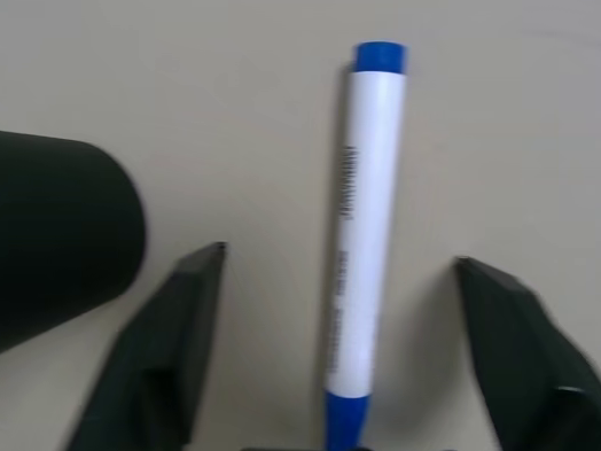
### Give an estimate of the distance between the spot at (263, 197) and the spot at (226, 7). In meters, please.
Approx. 0.058 meters

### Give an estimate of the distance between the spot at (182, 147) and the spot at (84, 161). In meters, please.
Approx. 0.031 meters

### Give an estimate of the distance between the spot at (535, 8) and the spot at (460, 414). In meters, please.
Approx. 0.113 meters

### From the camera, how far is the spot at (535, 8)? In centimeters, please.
Approx. 11.2 centimeters

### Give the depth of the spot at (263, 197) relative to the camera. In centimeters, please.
Approx. 14.4 centimeters

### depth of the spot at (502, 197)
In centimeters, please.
Approx. 12.1 centimeters

